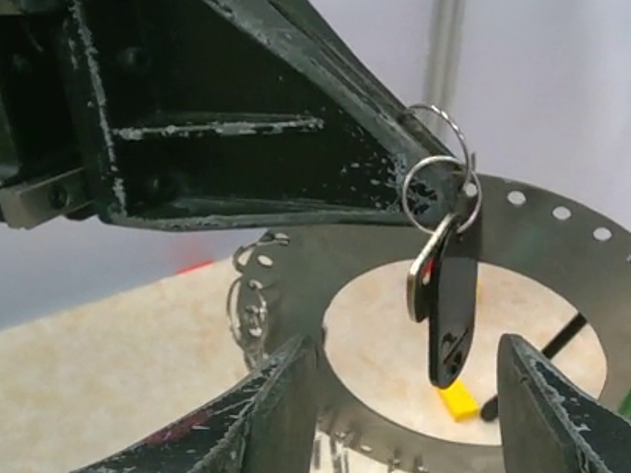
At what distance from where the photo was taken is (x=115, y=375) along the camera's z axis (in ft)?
2.313

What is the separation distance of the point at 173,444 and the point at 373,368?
0.638 metres

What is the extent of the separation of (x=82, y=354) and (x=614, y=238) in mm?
667

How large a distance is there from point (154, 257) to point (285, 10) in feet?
2.496

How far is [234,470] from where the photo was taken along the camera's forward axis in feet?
0.264

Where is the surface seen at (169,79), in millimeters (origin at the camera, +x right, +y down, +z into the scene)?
(-33, -36, 165)

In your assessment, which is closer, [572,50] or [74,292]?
[572,50]

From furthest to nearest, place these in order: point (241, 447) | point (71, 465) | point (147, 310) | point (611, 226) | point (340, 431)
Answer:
point (147, 310)
point (71, 465)
point (340, 431)
point (611, 226)
point (241, 447)

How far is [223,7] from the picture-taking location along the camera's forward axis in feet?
0.487

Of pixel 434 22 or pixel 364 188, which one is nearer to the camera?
pixel 364 188

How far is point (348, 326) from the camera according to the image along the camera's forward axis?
2.525 ft

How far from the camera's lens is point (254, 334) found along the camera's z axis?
0.686 ft

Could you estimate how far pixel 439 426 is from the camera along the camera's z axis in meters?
0.645

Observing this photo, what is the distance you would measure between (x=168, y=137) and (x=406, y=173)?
0.056m

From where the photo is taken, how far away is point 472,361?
71.8 cm

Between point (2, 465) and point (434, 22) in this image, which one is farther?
point (434, 22)

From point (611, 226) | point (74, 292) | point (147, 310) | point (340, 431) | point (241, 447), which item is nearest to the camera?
point (241, 447)

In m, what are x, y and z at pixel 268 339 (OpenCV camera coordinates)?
(-0.013, 0.031, 0.209)

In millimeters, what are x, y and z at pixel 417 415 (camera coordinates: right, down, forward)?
(101, 177, 655)

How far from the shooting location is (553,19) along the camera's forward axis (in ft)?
2.625

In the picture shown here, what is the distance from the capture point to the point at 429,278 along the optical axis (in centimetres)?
15.0

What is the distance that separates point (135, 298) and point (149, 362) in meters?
0.110

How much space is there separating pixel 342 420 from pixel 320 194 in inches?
3.99
